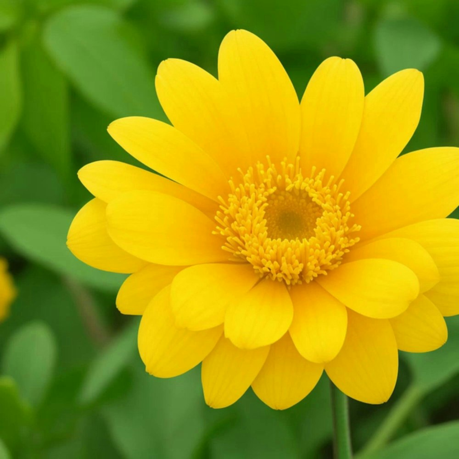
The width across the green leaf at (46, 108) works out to 0.4 inches.
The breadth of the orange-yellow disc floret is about 0.9 inches.
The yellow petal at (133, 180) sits 6.5 inches from the camera.
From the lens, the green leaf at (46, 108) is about 9.9 inches away.
